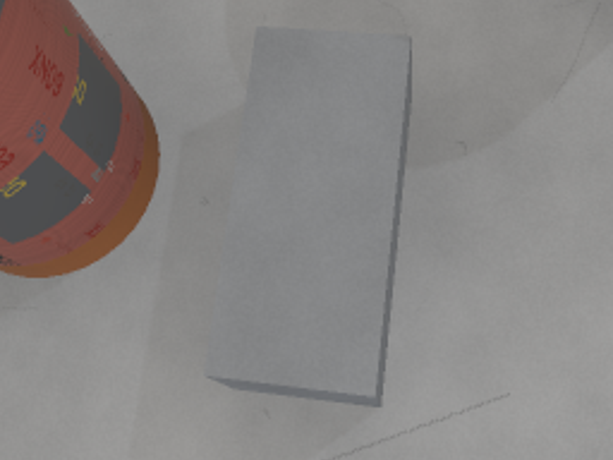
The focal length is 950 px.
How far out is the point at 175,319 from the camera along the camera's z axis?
0.23 metres

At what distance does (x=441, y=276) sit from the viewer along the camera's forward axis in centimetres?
23.0

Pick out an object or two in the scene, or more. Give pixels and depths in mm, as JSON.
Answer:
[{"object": "block", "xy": [314, 216], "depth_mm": 202}]

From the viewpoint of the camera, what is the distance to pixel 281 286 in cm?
19.9

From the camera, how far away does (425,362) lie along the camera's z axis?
22.6 centimetres

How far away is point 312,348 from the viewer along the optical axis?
195 millimetres

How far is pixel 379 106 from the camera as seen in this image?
8.12 inches

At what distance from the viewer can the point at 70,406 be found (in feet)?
0.76

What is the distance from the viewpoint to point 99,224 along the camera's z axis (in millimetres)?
223
